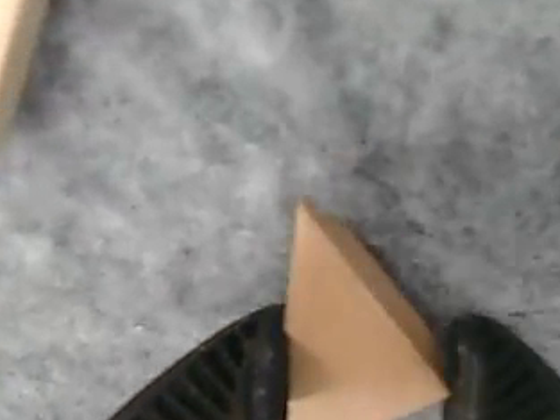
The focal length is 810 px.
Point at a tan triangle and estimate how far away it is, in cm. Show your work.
Pixel: (362, 347)
Endpoints: (289, 336), (435, 352)
Size in the image = sqrt((435 - 289)**2 + (352 - 336)**2) = 147 px
Real size ~ 2.0 cm
Distance from the camera = focal length * real size / size in the image = 810 * 2.0 / 147 = 11.0 cm
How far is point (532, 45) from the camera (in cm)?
9.9
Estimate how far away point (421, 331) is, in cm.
11.5
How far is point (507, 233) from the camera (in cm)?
11.1
